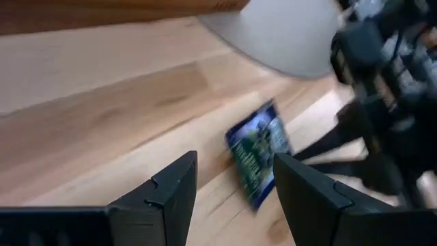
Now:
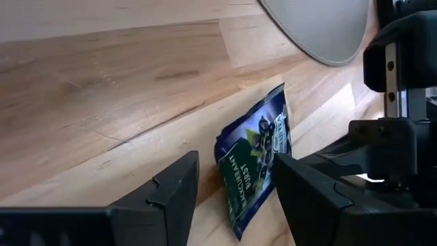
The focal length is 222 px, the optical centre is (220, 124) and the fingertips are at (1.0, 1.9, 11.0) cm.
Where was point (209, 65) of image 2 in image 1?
[193, 92]
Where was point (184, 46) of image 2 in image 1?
[173, 82]
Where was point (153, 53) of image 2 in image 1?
[153, 89]
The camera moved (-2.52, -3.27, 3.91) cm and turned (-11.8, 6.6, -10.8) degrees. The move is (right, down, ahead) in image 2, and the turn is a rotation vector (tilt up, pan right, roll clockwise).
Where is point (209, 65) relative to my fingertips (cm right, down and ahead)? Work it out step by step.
Match in image 1: (193, 92)
Lens distortion: small
Without the rotation = (193, 92) rotated by (11.8, -6.6, 10.8) degrees = (176, 35)
Parallax in x = 176 − 209 = -33 px
Pixels from centre = 176 − 220 = -44 px
Depth = (focal length × move right − pixels from centre × move ahead) ÷ parallax = (222 × (-2.52) − (-44) × 3.91) ÷ (-33) = (-559.44 − (-172.04)) ÷ (-33) = -387.4 ÷ (-33) = 11.7 cm
Right of the camera = (x − centre x) × depth ÷ focal length = (209 − 220) × 11.7 ÷ 222 = -0.6 cm
Down from the camera = (y − centre y) × depth ÷ focal length = (65 − 124) × 11.7 ÷ 222 = -3.1 cm
From the fingertips = (right, down, depth) − fingertips = (-0.6, -3.1, 11.7) − (1.0, 1.9, 11.0) = (-1.6, -5.0, 0.7) cm
Between the fingers? no
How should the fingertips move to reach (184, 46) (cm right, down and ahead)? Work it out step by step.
Match in image 1: (173, 82)
Lens distortion: small
Without the rotation = (173, 82) rotated by (11.8, -6.6, 10.8) degrees = (156, 18)
Parallax in x = 156 − 184 = -28 px
Pixels from centre = 156 − 220 = -64 px
Depth = (focal length × move right − pixels from centre × move ahead) ÷ parallax = (222 × (-2.52) − (-64) × 3.91) ÷ (-28) = (-559.44 − (-250.24)) ÷ (-28) = -309.2 ÷ (-28) = 11.0 cm
Right of the camera = (x − centre x) × depth ÷ focal length = (184 − 220) × 11.0 ÷ 222 = -1.8 cm
Down from the camera = (y − centre y) × depth ÷ focal length = (46 − 124) × 11.0 ÷ 222 = -3.9 cm
From the fingertips = (right, down, depth) − fingertips = (-1.8, -3.9, 11.0) − (1.0, 1.9, 11.0) = (-2.8, -5.8, 0.0) cm
Between the fingers? no
